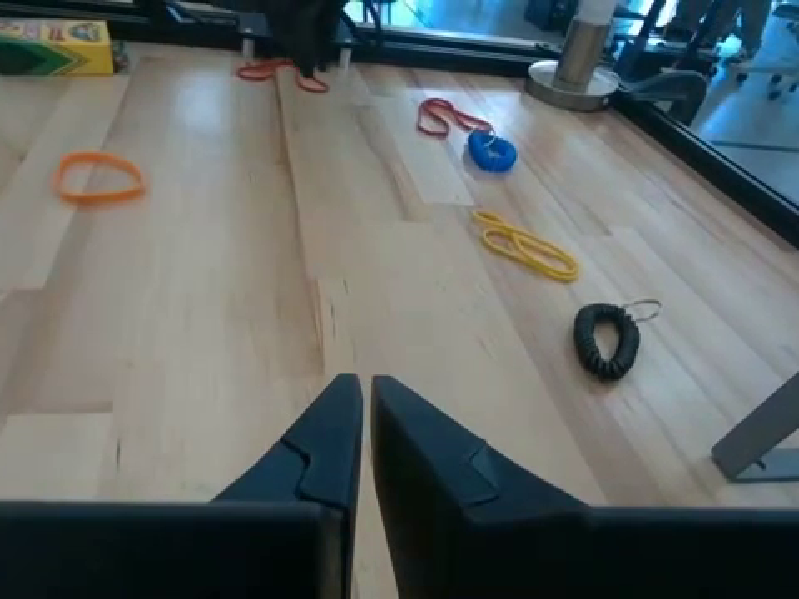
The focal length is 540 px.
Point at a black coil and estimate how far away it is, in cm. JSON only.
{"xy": [598, 313], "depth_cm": 30.4}
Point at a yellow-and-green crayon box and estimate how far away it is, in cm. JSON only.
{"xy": [44, 47], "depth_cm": 46.6}
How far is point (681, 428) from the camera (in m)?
0.26
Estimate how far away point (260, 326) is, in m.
0.27
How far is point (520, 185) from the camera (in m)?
0.43
